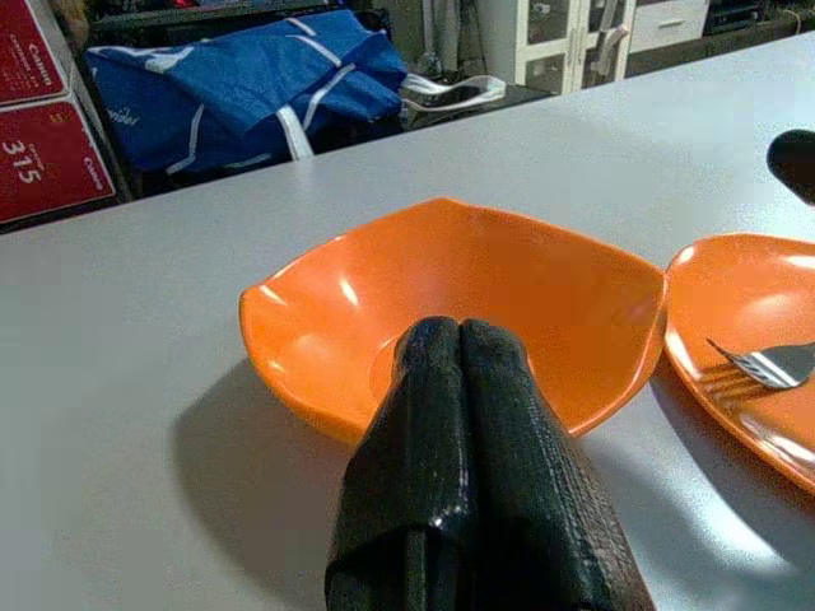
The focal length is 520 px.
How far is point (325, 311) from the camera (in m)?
0.292
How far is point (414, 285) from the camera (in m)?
0.310
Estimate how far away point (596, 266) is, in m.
0.280
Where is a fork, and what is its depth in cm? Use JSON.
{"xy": [782, 368], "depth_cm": 25.5}
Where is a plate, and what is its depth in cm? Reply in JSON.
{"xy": [425, 274], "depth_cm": 31.2}
